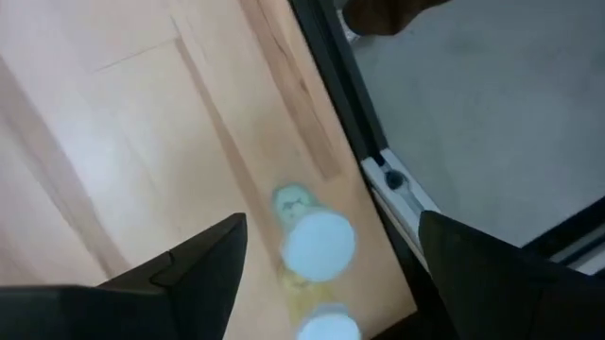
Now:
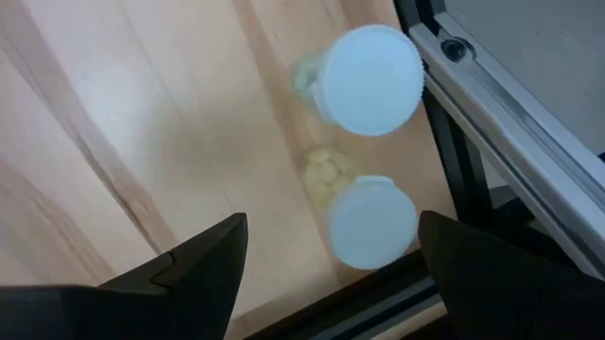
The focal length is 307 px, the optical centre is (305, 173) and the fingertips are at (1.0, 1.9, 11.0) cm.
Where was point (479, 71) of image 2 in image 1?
[411, 198]
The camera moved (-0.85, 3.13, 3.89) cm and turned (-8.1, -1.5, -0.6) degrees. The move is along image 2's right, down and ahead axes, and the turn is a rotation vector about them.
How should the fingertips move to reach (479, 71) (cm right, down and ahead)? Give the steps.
Same point in image 1: (411, 198)
Lens distortion: small
With the camera's turn undone = (411, 198) rotated by (8.1, 1.5, 0.6) degrees = (420, 156)
Disparity in y = 156 - 71 = 85 px
Pixels from centre = 156 - 173 = -17 px
Depth = (focal length * move down - pixels from centre * move ahead) / disparity = (307 * 3.13 - (-17) * 3.89) / 85 = (960.91 - (-66.13)) / 85 = 1027.04 / 85 = 12.1 cm
Right of the camera = (x - centre x) * depth / focal length = (479 - 305) * 12.1 / 307 = 6.9 cm
Down from the camera = (y - centre y) * depth / focal length = (71 - 173) * 12.1 / 307 = -4.0 cm
Offset = (right, down, depth) - fingertips = (6.9, -4.0, 12.1) - (1.0, 1.9, 11.0) = (5.9, -5.9, 1.1) cm
Between the fingers? no
